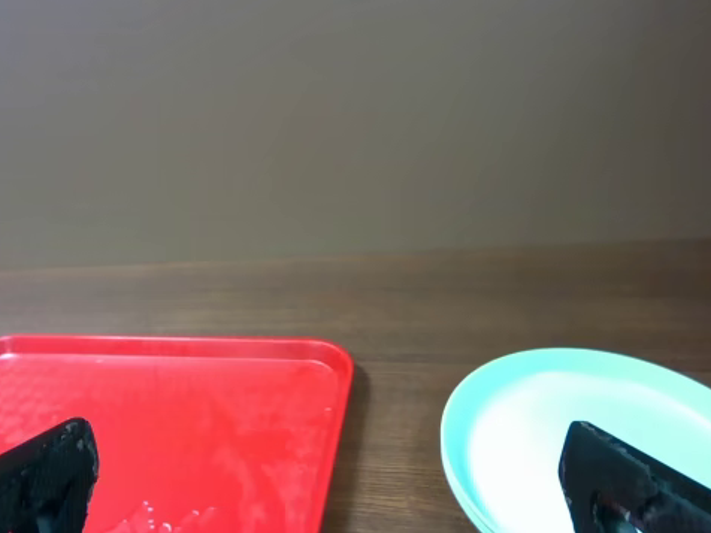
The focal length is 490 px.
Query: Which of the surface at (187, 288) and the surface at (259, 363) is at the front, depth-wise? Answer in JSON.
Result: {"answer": "surface at (259, 363)"}
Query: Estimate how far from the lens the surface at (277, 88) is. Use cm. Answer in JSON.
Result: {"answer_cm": 55.7}
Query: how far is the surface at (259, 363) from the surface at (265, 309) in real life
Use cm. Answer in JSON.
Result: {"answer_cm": 10.2}
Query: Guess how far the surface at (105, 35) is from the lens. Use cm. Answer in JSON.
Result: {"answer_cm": 54.7}
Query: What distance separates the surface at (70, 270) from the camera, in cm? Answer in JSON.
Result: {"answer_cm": 67.2}
